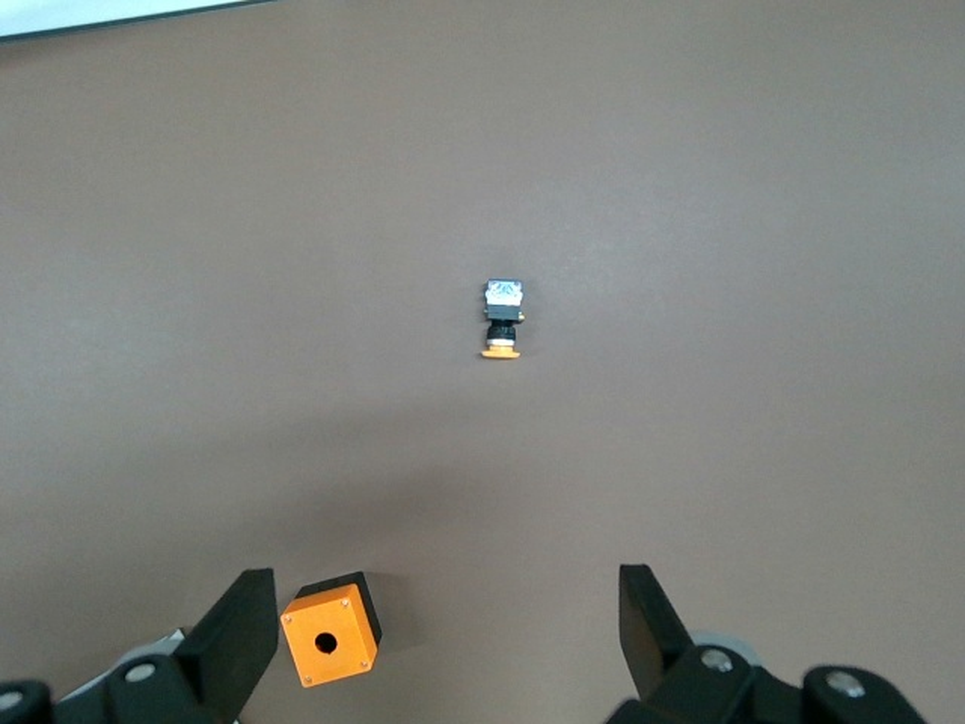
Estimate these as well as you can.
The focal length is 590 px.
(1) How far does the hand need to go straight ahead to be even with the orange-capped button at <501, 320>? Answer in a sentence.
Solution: The approach-axis offset between the TCP and the orange-capped button at <501, 320> is 42.8 cm.
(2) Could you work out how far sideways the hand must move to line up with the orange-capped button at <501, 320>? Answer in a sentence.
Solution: Laterally, the orange-capped button at <501, 320> lies away from the gripper tips by 3.0 cm to the right.
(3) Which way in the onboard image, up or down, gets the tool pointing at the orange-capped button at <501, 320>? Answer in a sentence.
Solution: In the camera picture, the vertical way to aim at the orange-capped button at <501, 320> is up.
